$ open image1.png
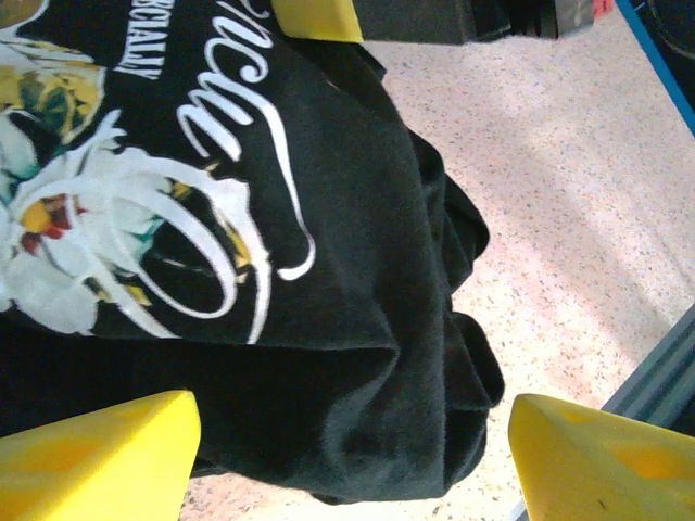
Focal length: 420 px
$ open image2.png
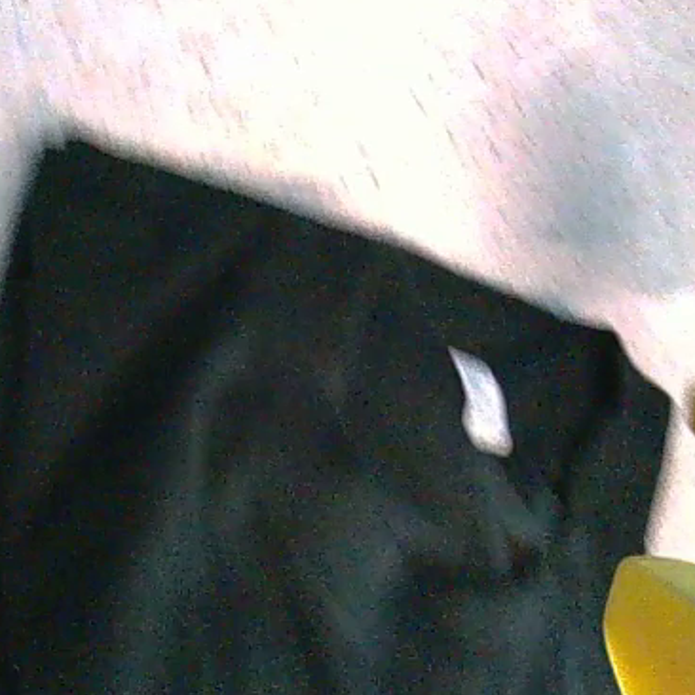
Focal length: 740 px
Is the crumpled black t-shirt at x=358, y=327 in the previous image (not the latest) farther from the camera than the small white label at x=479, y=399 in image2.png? No
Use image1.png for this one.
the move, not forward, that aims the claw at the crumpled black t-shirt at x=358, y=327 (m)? 0.001 m to the right and 0.004 m up
